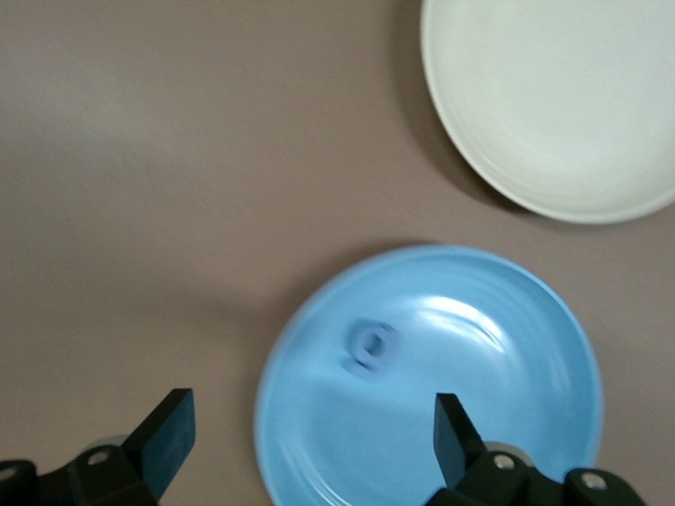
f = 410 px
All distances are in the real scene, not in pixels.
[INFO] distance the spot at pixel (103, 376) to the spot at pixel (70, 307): 0.044 m
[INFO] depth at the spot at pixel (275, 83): 0.229 m
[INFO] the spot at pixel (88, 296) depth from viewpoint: 0.227 m
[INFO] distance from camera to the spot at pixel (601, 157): 0.249 m
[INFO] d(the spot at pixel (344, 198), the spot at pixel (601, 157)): 0.161 m
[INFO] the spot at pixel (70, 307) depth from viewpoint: 0.226 m
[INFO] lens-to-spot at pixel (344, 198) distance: 0.238 m
